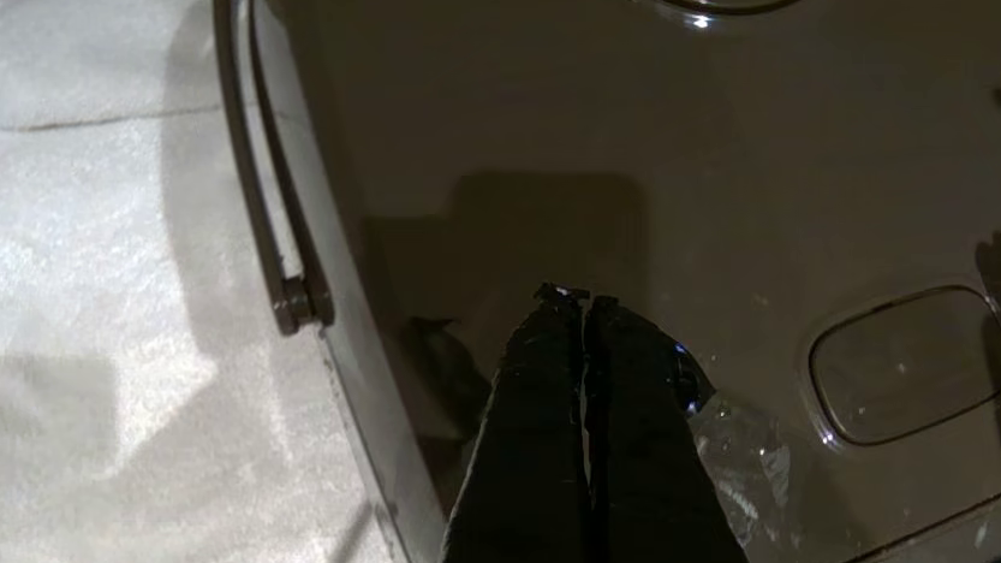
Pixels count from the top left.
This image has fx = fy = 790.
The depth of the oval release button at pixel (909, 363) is 19.1 cm.
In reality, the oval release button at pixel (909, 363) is 3.1 cm wide.
